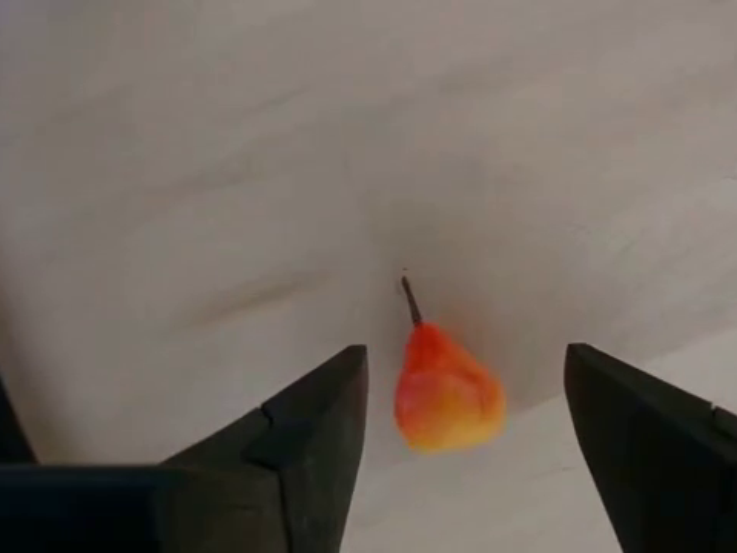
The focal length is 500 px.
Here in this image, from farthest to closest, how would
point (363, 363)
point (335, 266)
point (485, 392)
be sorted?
1. point (335, 266)
2. point (485, 392)
3. point (363, 363)

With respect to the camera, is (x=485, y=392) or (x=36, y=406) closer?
(x=485, y=392)

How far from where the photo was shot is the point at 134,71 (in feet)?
0.522

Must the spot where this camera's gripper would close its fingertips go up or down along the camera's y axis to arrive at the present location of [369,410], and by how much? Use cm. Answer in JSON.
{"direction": "down", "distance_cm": 2.2}

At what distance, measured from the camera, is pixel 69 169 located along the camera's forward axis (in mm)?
162

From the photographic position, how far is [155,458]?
6.38 inches

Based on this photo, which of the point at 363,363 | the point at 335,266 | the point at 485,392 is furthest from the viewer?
the point at 335,266

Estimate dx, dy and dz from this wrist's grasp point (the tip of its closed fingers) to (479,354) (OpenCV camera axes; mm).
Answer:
(13, 4, 42)

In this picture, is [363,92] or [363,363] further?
[363,92]

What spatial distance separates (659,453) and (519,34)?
4.90 inches

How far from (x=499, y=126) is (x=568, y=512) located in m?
0.119

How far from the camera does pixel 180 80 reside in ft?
0.516

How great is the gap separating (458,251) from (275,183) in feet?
0.194

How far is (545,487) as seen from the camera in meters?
0.148

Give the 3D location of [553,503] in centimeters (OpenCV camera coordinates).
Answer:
(5.7, 7.0, 14.7)

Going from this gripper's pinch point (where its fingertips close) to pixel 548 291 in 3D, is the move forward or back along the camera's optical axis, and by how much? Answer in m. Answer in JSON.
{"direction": "forward", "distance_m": 0.038}

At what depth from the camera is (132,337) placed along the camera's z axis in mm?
162

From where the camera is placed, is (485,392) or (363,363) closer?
(363,363)

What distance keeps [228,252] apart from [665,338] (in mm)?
136

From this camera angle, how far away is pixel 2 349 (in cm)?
16.7

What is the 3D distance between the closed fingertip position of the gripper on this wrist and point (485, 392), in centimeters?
3.0

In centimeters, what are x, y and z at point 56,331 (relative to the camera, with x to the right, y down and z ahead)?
(-9.7, 1.7, 16.4)

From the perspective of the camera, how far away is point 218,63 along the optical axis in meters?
0.156

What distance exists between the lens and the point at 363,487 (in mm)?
155

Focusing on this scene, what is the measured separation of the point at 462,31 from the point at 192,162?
91 millimetres

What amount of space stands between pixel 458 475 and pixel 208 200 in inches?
4.49

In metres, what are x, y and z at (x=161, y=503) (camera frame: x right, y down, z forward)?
(-0.015, 0.017, 0.038)
